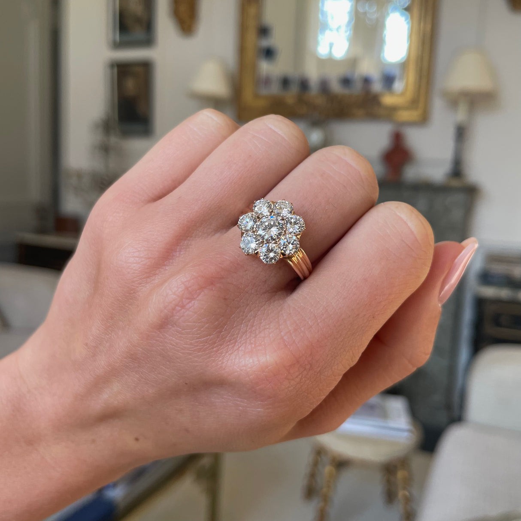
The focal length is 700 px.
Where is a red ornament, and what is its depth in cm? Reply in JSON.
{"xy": [396, 158], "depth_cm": 275.9}
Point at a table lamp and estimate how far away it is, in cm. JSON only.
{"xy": [465, 94], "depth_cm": 258.3}
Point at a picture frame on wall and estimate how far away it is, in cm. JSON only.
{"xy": [131, 97], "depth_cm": 340.0}
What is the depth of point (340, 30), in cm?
279.1
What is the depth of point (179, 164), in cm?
96.9
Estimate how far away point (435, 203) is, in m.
2.639
